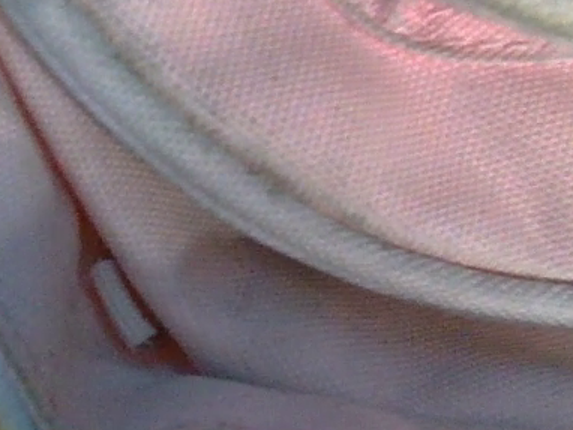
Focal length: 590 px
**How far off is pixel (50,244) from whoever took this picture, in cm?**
6.6cm

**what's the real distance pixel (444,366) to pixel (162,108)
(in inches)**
1.7in

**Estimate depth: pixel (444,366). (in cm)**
6.6cm

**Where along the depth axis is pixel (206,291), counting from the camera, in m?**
0.068m

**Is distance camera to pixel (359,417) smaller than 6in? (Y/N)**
Y

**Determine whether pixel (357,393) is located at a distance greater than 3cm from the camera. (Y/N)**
Y

